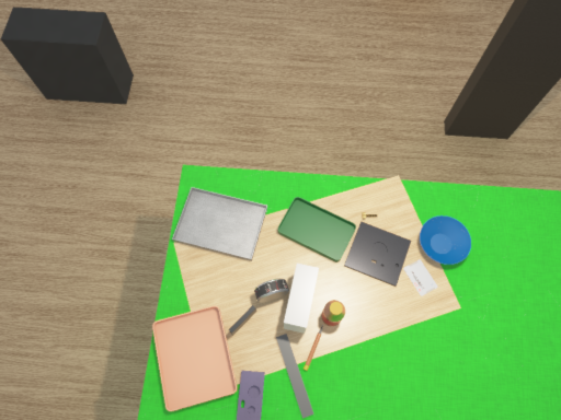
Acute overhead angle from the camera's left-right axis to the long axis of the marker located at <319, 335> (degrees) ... 66°
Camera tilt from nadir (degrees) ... 23°
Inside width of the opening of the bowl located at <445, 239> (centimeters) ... 13.5 cm
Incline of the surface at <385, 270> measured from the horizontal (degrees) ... 1°
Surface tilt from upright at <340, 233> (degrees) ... 90°
